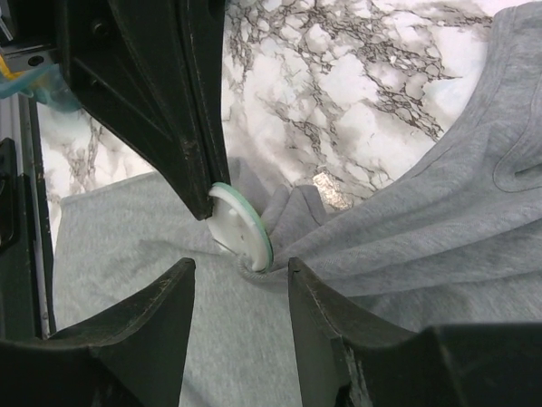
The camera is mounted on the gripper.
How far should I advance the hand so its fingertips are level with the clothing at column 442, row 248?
2.6 cm.
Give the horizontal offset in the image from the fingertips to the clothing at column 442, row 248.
Right: 10.5 cm.
